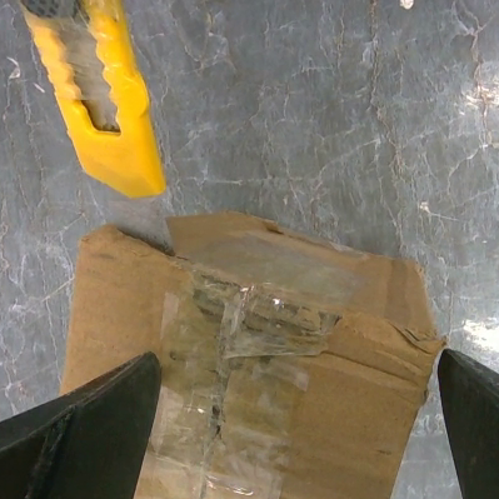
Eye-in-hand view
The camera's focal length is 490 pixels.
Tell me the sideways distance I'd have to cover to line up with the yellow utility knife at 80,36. Left by 4.7 centimeters
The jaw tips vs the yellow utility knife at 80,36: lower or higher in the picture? Lower
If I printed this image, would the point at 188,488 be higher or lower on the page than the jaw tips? Lower
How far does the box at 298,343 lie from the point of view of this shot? 13.8 centimeters
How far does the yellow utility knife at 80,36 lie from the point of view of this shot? 10.5 centimeters
